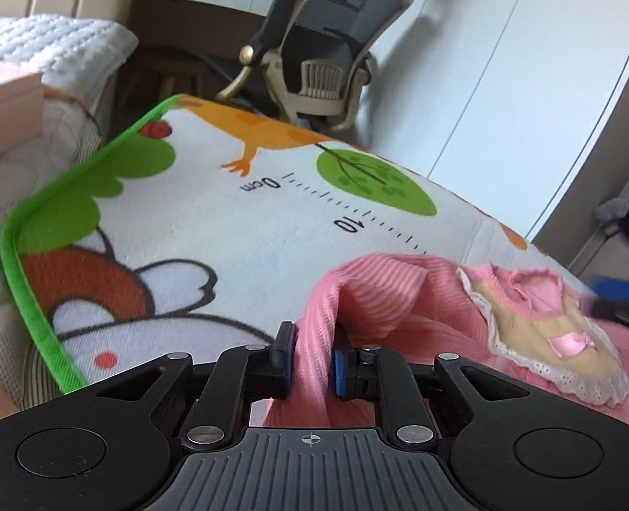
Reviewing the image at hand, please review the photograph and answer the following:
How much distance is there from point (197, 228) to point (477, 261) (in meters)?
0.289

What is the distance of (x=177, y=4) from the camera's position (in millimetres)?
1091

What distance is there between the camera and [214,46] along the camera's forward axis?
1340mm

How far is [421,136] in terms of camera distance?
1.051m

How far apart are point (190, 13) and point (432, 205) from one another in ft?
4.486

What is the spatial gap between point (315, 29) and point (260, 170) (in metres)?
0.725

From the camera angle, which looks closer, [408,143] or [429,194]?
[429,194]

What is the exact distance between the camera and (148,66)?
47.62 inches

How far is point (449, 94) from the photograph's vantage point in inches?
37.00

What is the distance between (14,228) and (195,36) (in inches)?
57.64

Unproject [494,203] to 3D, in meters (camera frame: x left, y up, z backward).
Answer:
(-0.473, 0.134, -0.842)

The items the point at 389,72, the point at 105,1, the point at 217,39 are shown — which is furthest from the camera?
the point at 217,39

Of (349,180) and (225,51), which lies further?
(225,51)

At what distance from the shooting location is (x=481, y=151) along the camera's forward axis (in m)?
0.867

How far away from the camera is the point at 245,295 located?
21.7 centimetres

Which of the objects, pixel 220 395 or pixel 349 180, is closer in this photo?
pixel 220 395

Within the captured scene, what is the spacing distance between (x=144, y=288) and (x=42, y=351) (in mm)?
77

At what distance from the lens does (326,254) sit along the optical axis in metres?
0.276

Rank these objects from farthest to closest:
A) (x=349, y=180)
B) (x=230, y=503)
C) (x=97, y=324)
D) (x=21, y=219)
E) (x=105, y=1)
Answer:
(x=105, y=1) > (x=349, y=180) > (x=21, y=219) > (x=97, y=324) > (x=230, y=503)

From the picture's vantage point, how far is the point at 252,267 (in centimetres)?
24.1

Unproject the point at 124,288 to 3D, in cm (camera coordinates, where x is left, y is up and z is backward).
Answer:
(11.5, -2.1, -19.3)

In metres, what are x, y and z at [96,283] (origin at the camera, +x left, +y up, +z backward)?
(0.133, -0.018, -0.187)

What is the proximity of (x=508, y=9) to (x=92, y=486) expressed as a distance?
1.144 metres
